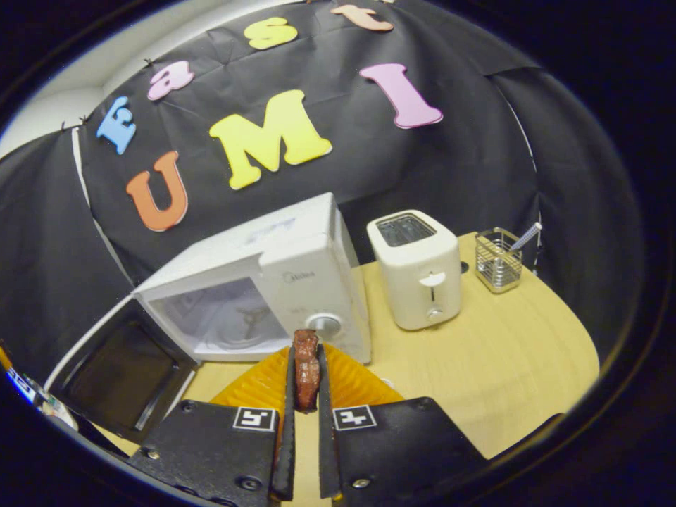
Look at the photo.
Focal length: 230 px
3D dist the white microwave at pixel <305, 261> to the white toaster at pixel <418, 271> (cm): 16.8
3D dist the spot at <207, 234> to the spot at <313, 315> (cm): 65.7
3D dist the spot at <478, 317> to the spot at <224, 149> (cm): 88.7
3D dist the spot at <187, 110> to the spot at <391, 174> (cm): 77.6
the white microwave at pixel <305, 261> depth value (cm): 23.1
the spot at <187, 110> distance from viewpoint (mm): 521
